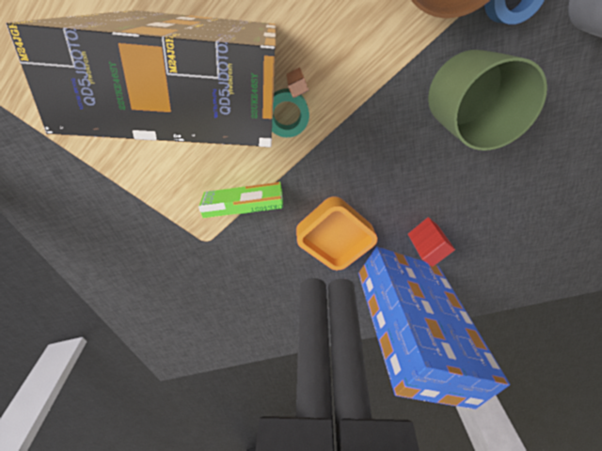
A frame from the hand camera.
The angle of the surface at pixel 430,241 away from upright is 0°.
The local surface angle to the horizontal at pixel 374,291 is 90°.
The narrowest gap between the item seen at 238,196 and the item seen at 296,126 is 7 cm.
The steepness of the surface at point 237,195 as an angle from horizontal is 90°.
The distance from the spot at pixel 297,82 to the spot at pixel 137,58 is 16 cm.
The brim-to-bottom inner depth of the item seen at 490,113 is 7 cm.
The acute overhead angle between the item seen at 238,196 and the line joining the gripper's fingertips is 7°.
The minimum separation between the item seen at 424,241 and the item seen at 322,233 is 6 cm.
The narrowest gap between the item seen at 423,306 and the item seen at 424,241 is 3 cm.
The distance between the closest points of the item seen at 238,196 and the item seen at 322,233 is 5 cm.
